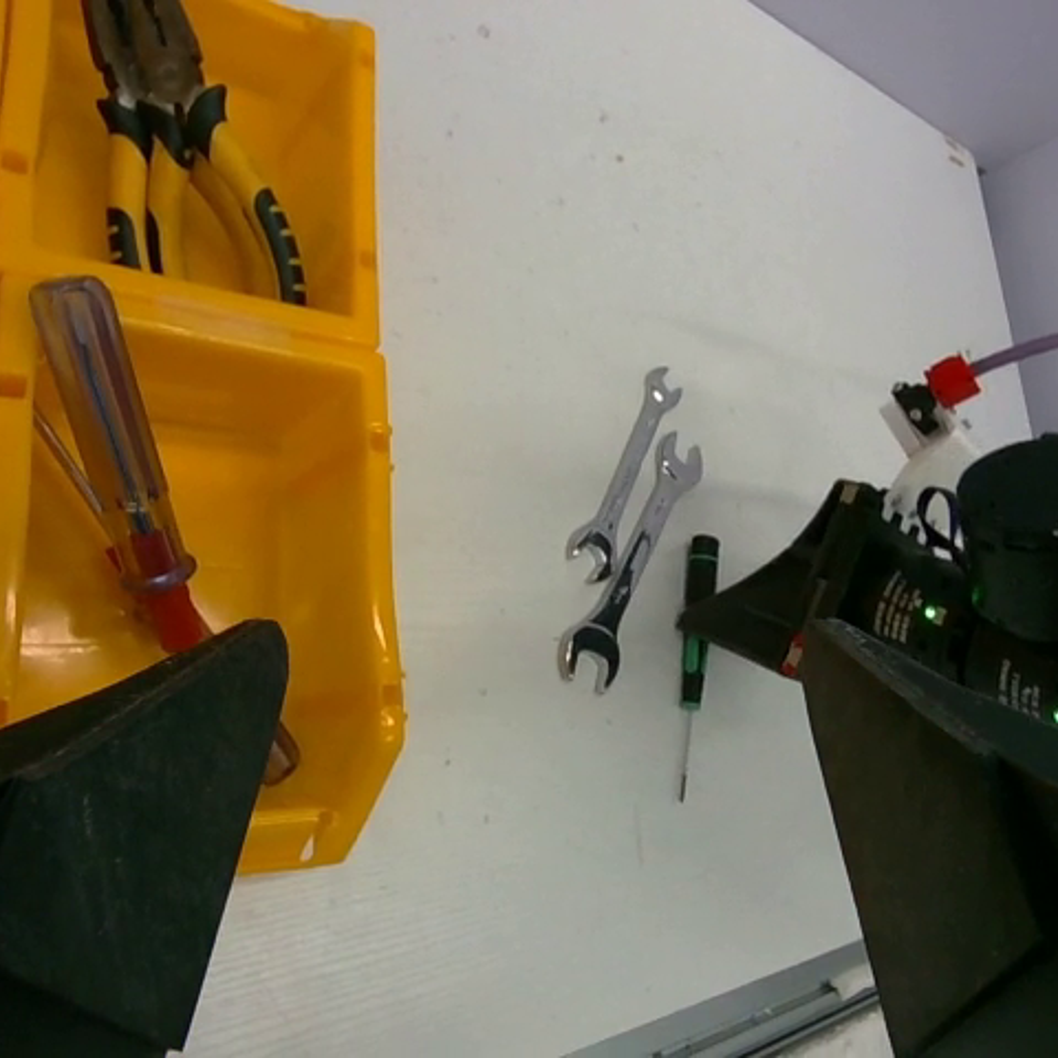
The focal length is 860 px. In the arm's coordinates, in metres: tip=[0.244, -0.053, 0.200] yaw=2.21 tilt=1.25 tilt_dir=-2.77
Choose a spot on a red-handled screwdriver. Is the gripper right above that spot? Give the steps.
Red-handled screwdriver: pixel (117, 463)
Going straight down, the gripper lands at: (185, 709)
Error right in the image ~ -0.046 m
Error up in the image ~ 0.064 m
Image right, in the arm's axes = (cos(yaw), sin(yaw)) = (cos(2.21), sin(2.21)) = (-0.597, 0.803)
Image up, in the arm's axes = (-sin(yaw), cos(yaw)) = (-0.803, -0.597)
Move = error right * image right + error up * image up = -0.046 * (-0.597, 0.803) + 0.064 * (-0.803, -0.597) = (-0.024, -0.075) m
New position = tip + move = (0.244, -0.053) + (-0.024, -0.075) = (0.220, -0.128) m
Distance to move = sqrt((-0.024)**2 + (-0.075)**2) = 0.079 m
Lined up (within 0.02 m)? 0.079 >= 0.02, so no
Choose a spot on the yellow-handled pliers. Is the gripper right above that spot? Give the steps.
Yellow-handled pliers: pixel (195, 155)
Going straight down, the gripper lands at: (185, 709)
Error right in the image ~ -0.032 m
Error up in the image ~ 0.195 m
Image right, in the arm's axes = (cos(yaw), sin(yaw)) = (cos(2.21), sin(2.21)) = (-0.597, 0.803)
Image up, in the arm's axes = (-sin(yaw), cos(yaw)) = (-0.803, -0.597)
Move = error right * image right + error up * image up = -0.032 * (-0.597, 0.803) + 0.195 * (-0.803, -0.597) = (-0.137, -0.142) m
New position = tip + move = (0.244, -0.053) + (-0.137, -0.142) = (0.107, -0.195) m
Distance to move = sqrt((-0.137)**2 + (-0.142)**2) = 0.197 m
Lined up (within 0.02 m)? 0.197 >= 0.02, so no
